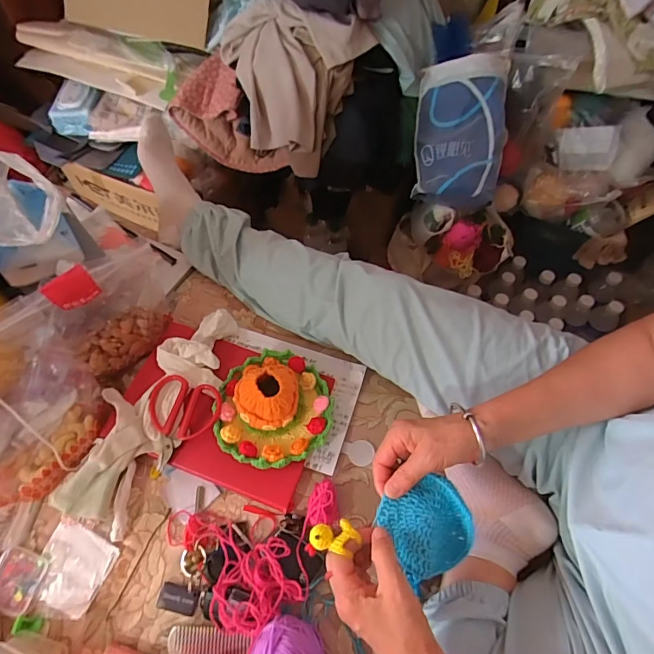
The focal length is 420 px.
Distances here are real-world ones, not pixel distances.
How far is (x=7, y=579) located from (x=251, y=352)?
36.4 centimetres

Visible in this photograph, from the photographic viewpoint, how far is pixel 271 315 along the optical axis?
2.071 feet

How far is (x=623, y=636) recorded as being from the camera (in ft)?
1.13

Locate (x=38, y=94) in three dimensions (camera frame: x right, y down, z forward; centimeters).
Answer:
(-96.8, -78.2, 142.5)

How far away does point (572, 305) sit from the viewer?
104.3 cm

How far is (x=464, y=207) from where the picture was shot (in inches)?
34.52

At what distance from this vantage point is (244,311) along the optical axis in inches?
25.72

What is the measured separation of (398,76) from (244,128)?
37.2 centimetres

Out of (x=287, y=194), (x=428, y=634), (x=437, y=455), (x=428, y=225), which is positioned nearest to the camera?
(x=428, y=634)

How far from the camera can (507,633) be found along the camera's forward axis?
390mm

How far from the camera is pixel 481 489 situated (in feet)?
1.60

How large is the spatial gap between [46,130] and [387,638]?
1455 millimetres

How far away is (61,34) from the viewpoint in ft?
3.62

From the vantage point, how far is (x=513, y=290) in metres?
1.08

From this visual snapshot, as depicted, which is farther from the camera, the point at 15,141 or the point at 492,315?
the point at 15,141

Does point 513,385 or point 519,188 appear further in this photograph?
point 519,188

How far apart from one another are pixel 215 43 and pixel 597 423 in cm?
106.2

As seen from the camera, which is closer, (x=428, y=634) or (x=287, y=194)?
(x=428, y=634)

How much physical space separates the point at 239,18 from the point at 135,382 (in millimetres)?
765

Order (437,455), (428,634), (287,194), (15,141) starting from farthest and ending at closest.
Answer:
1. (15,141)
2. (287,194)
3. (437,455)
4. (428,634)

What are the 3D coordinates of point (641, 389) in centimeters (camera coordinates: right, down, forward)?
(29.8, 5.9, 40.2)

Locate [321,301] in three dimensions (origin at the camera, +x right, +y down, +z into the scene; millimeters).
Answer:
(-8, -34, 564)

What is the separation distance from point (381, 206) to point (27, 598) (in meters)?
0.94
